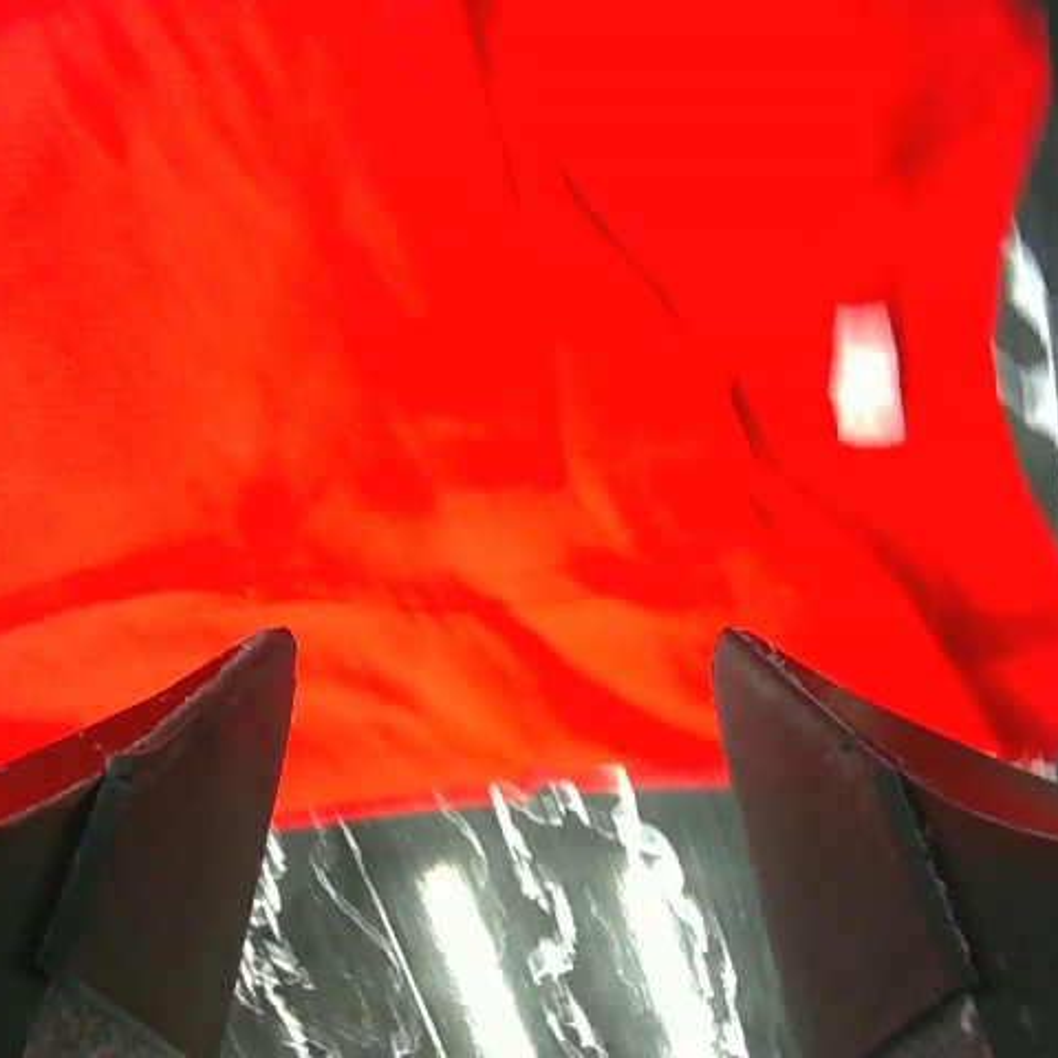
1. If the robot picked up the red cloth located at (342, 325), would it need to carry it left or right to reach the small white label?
right
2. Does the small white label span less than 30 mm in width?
yes
